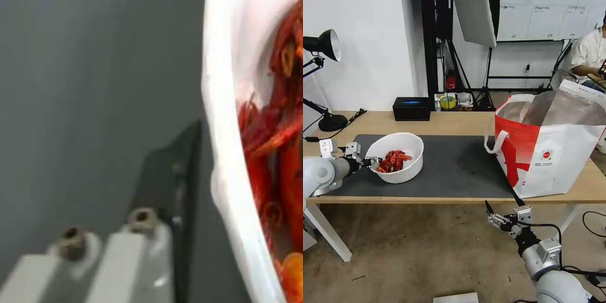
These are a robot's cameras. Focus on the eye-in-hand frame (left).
Query: Which is farther from the spot the photo was taken from, point (284, 41) or point (18, 43)?
Result: Point (18, 43).
Query: Estimate the depth separation of point (31, 35) relative to point (18, 224). (in mm)
Result: Roughly 35 mm.
Query: Need depth of point (83, 18) from the camera. (in mm)
Result: Roughly 211 mm.
Query: From the camera's point of view, is point (88, 7) more than 100 mm away? (Y/N)
Result: Y.
Query: camera to point (92, 84) distance pls
(in mm)
Result: Roughly 197 mm.
